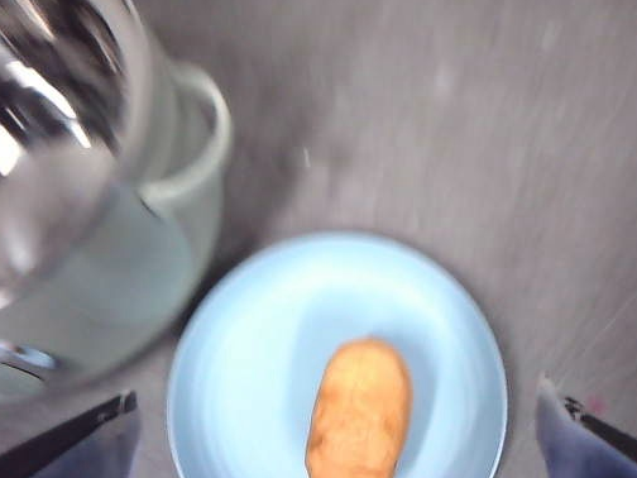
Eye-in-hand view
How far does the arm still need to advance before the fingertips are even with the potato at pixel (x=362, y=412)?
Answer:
Something like 0.140 m.
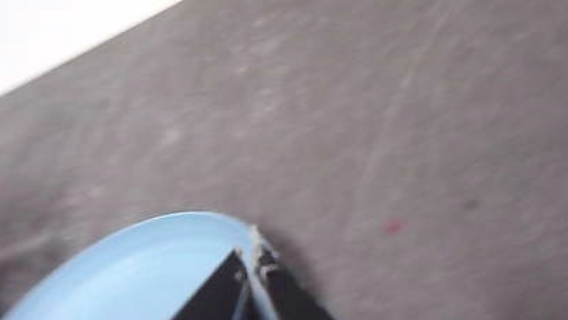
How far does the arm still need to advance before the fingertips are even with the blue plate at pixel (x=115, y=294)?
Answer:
Something like 0.189 m.
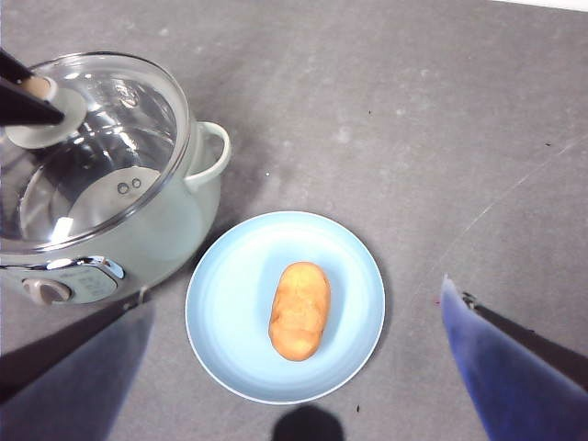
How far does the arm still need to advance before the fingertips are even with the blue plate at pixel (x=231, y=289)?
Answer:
Something like 0.270 m.
